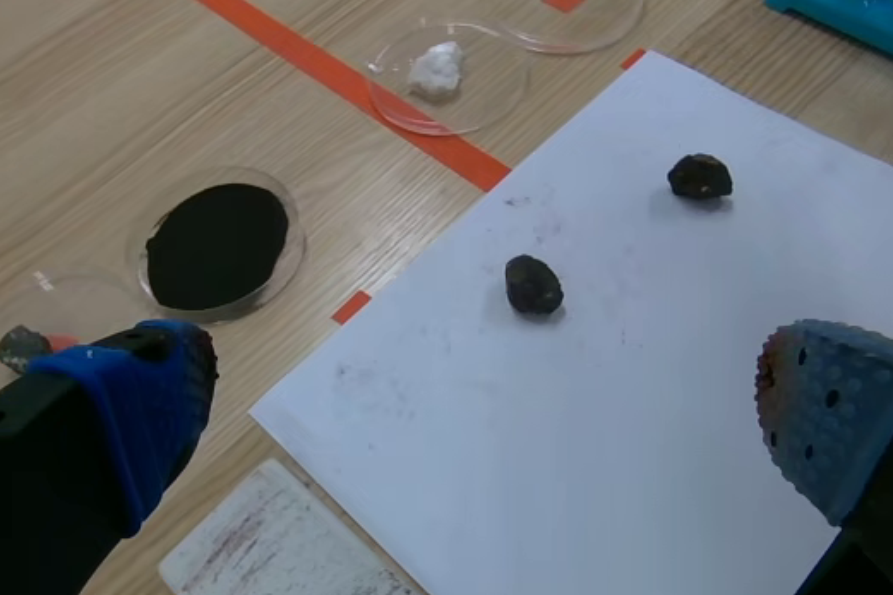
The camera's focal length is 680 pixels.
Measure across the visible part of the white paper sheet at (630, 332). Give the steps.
Physical size ≈ 21.5 cm
Endpoints: (489, 194), (832, 530)
Apparent size = √((832 − 489)² + (530 − 194)²) = 480 px
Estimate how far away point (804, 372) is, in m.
0.099
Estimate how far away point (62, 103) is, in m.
0.416
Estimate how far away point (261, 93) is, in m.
0.402
